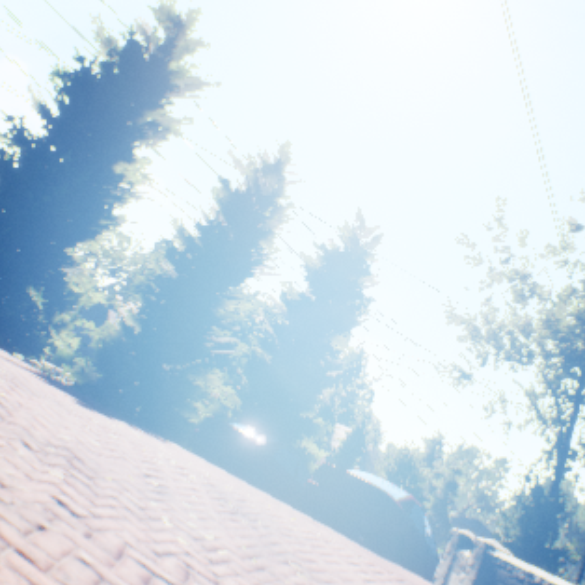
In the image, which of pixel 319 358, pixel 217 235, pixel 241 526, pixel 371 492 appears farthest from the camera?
pixel 319 358

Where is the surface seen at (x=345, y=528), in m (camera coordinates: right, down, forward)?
(1.00, 4.16, 10.68)

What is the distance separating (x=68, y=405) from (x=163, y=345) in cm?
1156

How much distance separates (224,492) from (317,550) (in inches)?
47.5

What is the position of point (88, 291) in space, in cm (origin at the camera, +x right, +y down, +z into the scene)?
(-486, -5, 1502)

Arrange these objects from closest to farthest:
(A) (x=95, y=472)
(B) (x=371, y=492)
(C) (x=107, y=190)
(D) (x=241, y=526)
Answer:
(A) (x=95, y=472) → (D) (x=241, y=526) → (B) (x=371, y=492) → (C) (x=107, y=190)

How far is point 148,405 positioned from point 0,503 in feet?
47.2

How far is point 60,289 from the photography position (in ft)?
48.8

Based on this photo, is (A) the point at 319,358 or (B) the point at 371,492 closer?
(B) the point at 371,492

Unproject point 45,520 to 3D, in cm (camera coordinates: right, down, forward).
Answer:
(-123, 115, 321)

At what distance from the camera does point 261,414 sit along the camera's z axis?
21.5 meters

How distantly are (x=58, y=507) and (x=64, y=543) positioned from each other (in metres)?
0.54

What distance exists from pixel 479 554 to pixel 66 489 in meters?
6.30

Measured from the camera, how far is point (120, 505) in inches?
164

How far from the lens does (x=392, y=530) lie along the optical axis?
10578 millimetres

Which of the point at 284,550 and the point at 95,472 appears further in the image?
the point at 284,550

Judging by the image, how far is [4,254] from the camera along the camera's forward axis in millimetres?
14006

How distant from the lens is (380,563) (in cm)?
782

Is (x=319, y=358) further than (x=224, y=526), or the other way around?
(x=319, y=358)

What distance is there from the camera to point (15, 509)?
10.3 ft

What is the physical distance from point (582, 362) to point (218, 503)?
104ft

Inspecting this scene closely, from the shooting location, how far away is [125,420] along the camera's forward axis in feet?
33.8

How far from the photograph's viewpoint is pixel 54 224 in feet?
49.8
